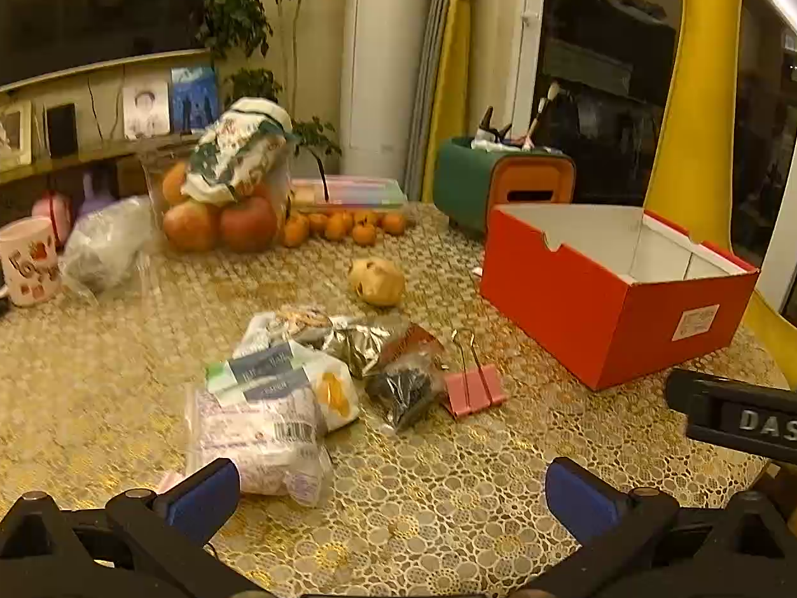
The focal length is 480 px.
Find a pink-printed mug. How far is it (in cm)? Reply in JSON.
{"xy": [27, 263], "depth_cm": 45.2}
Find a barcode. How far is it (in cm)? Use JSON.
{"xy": [294, 432], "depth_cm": 27.6}
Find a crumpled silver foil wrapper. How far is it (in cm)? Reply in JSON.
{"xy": [360, 342], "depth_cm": 38.7}
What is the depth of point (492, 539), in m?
0.278
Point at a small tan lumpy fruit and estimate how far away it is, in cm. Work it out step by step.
Location: (376, 282)
Opposite edges: (348, 282), (405, 282)
Size in the image = 405 - 348 = 57 px
Actual size: about 6.3 cm
Depth = focal length * actual size / size in the image = 480 * 6.3 / 57 = 53.1 cm
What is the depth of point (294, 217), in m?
0.670
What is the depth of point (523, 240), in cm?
46.6
